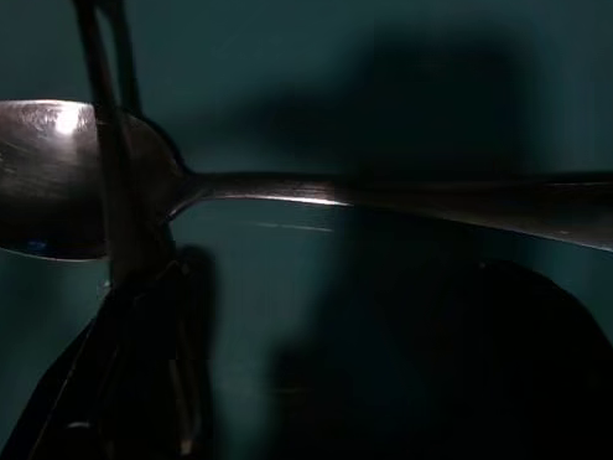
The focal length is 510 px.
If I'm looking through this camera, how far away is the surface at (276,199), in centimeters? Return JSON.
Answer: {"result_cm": 10.9}
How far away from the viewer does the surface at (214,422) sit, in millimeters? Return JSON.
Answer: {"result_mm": 106}
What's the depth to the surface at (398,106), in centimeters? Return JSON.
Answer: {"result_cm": 10.9}
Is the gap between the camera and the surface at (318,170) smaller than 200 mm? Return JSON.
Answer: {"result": true}
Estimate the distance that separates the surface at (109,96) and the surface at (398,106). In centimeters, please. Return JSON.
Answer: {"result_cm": 6.4}
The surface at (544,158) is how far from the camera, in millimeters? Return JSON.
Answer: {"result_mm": 102}
